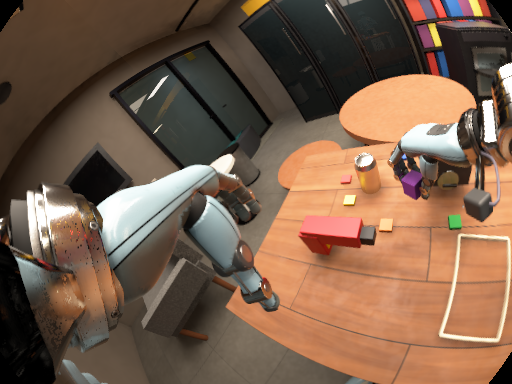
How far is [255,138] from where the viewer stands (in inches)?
142.71

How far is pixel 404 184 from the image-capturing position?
0.247 meters

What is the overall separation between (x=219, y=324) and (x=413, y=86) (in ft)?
9.473

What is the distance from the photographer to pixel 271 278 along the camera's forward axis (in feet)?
1.560

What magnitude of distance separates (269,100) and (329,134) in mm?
2648

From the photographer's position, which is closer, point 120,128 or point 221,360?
point 221,360

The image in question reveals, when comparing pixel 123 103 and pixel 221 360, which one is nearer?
pixel 221 360

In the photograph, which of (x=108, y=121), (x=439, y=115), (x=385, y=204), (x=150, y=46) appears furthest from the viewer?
(x=150, y=46)

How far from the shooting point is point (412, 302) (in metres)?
0.212

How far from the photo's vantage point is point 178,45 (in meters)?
2.641

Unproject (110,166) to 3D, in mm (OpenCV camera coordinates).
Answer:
(-2057, -361, 1976)

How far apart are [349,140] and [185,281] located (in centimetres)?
229.7

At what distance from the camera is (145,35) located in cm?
189.5

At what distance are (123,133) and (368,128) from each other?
10.108 ft

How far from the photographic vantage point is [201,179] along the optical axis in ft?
0.391

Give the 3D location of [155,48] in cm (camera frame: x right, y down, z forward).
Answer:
(-192.7, -275.2, 233.0)

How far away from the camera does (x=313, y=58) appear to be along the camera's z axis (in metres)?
2.181

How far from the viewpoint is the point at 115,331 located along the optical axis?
1.536 m

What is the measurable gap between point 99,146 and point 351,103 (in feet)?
10.585

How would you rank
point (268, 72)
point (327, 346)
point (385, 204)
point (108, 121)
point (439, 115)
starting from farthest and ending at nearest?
point (268, 72), point (108, 121), point (439, 115), point (385, 204), point (327, 346)

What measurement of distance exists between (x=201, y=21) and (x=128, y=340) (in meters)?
6.310

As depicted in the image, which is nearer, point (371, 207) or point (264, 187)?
point (371, 207)

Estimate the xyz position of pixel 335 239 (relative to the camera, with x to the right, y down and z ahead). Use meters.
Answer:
(0.156, 0.093, 0.324)
